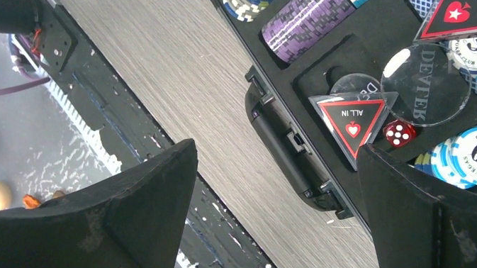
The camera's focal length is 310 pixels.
Which direction, left or right, aligns the end effector with the poker case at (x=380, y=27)? -> Right
In the direction the fingers point, how far is the poker case ahead of the jaws (centimeters)? -> 10.8 cm
